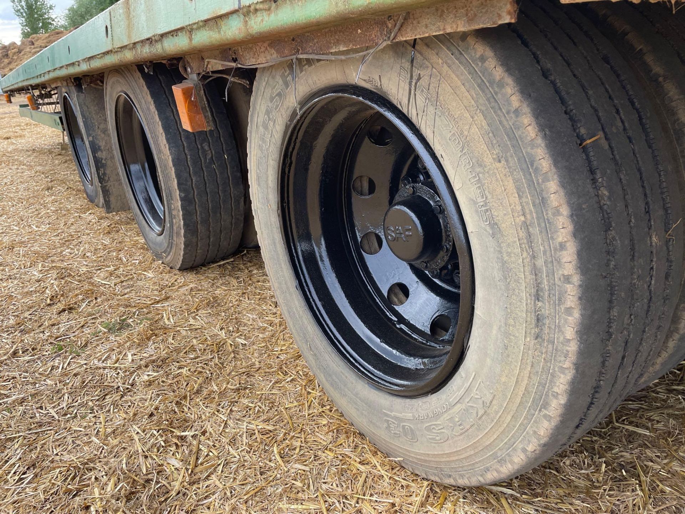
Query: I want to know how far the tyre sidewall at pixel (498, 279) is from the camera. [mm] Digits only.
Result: 1202
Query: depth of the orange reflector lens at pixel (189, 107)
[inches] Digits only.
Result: 76.5
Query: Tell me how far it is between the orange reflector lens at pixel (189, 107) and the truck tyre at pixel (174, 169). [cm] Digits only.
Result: 41.5
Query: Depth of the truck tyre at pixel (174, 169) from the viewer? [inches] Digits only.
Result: 91.2
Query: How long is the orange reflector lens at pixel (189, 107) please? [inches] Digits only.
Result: 5.7
